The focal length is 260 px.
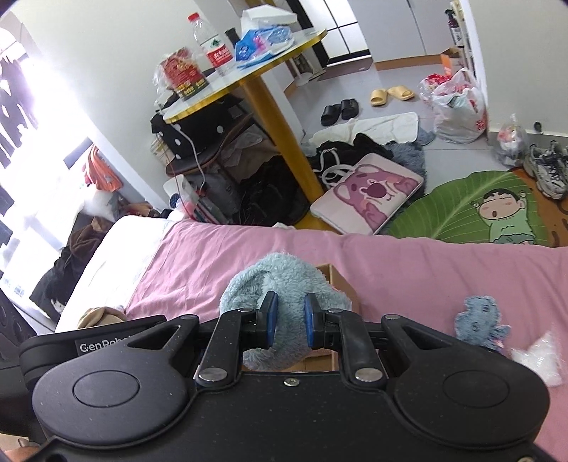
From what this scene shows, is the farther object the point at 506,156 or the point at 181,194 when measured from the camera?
the point at 181,194

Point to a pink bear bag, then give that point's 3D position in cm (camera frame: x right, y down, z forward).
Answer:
(373, 195), at (29.4, -14.3, 92.1)

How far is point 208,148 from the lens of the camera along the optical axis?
3.579 ft

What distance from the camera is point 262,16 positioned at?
44.7cm

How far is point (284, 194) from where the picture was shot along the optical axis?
1111mm

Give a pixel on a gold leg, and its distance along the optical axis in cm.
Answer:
(280,117), 80.7 cm

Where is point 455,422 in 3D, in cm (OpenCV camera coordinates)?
(3.3, 3.7, 3.5)

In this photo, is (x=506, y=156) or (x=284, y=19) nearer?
(x=284, y=19)

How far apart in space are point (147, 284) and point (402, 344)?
26.01 inches

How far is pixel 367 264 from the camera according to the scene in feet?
1.170

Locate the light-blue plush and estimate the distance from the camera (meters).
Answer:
(280, 280), 0.146 meters

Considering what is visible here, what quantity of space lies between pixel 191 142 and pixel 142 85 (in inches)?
21.79

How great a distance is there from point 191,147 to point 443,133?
1.168 meters

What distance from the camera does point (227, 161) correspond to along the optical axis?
138.5 cm

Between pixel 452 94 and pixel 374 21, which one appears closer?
pixel 452 94

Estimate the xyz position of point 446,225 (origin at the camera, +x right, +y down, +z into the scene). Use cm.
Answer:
(53.6, -3.6, 80.6)

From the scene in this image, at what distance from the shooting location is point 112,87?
3.199 ft

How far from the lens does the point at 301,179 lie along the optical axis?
988mm

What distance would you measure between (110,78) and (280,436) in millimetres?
1564

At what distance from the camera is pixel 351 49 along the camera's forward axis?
7.270 ft

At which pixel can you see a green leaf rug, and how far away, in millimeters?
(461, 206), 817 millimeters

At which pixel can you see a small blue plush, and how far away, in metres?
(480, 321), 0.207 metres

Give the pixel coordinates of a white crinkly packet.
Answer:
[539,355]
